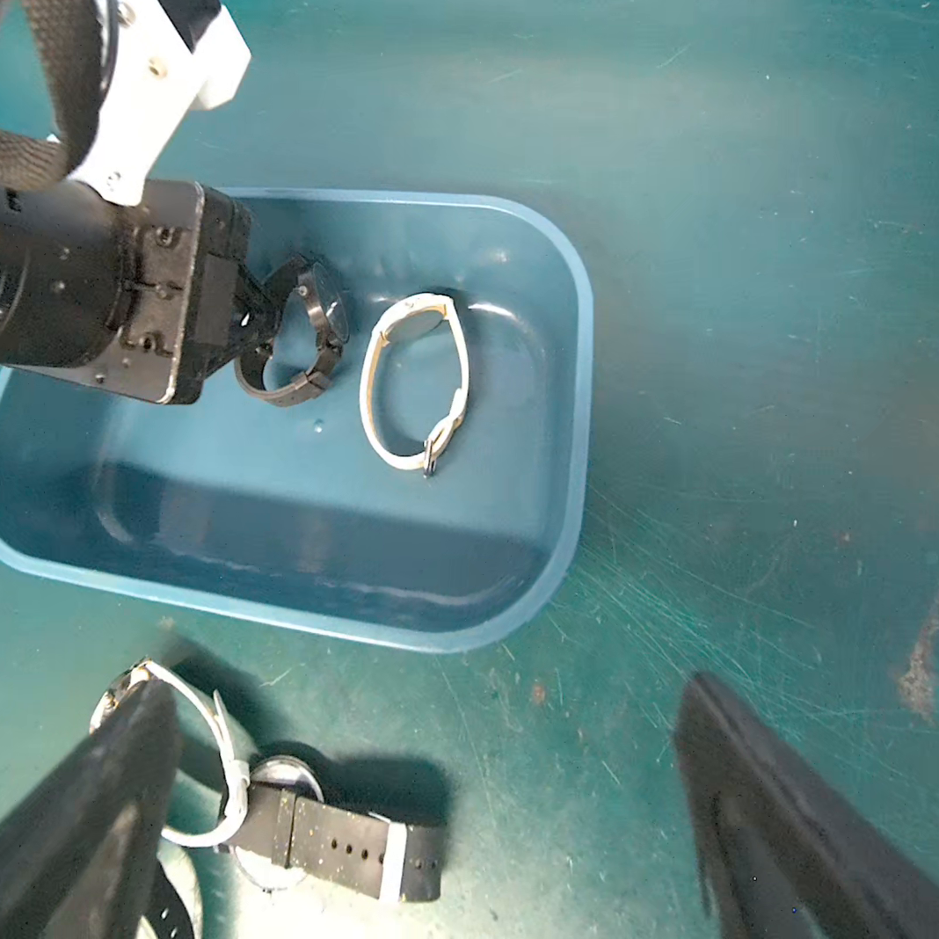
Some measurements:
Prompt: relative position of the black-strapped watch located at 303,281 wrt fingertips in gripper coords
Report lengths in millimetres. Number only. Count left and up and forward as positive.
Response: (50, 10, 201)

